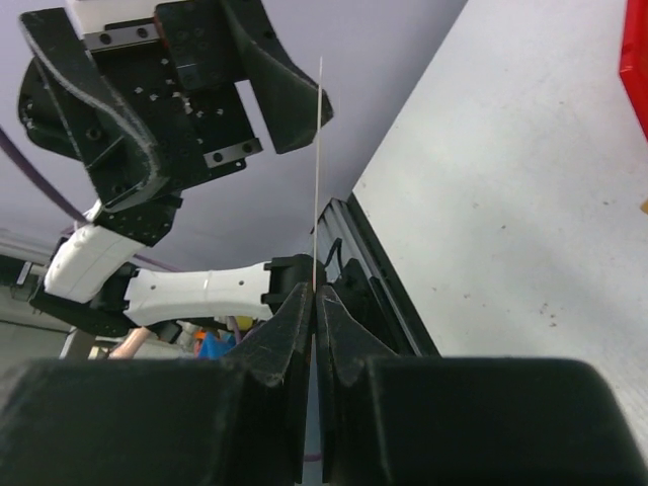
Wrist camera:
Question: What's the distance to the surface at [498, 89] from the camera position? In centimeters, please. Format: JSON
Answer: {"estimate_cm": 47.6}

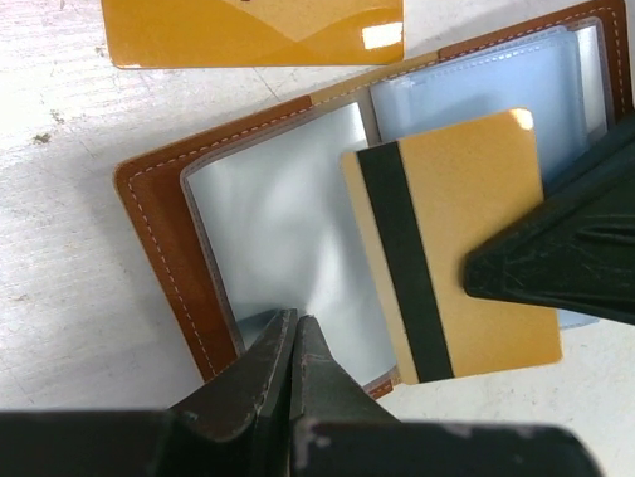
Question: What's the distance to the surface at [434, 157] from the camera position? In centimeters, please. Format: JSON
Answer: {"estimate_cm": 14.3}

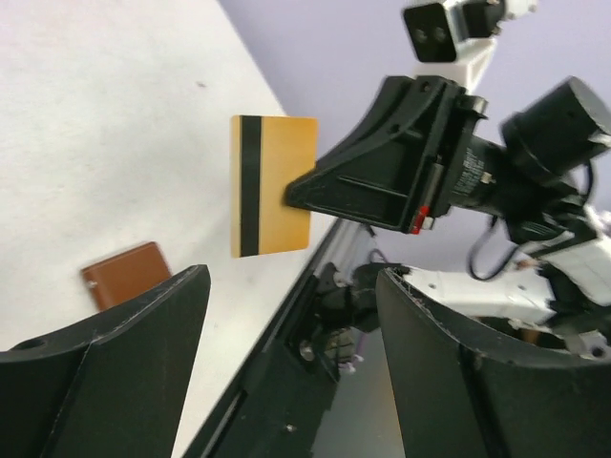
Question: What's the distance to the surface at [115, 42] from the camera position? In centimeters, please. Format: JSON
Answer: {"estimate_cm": 44.8}

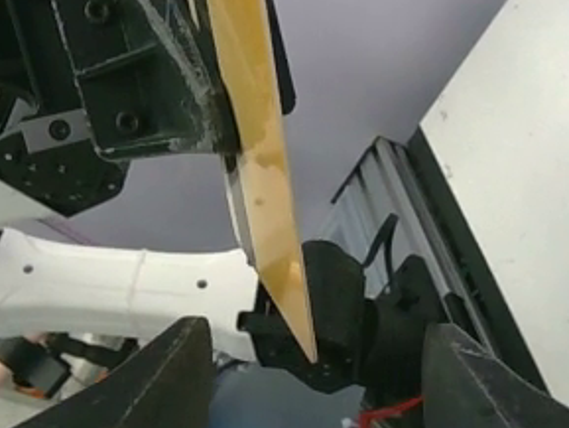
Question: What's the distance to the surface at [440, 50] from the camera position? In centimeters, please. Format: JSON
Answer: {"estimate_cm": 75.6}

